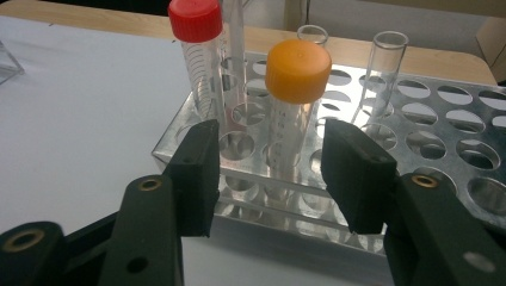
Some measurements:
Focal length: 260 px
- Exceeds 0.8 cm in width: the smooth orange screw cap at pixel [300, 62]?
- yes
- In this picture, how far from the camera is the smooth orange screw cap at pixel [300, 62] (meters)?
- around 0.079 m
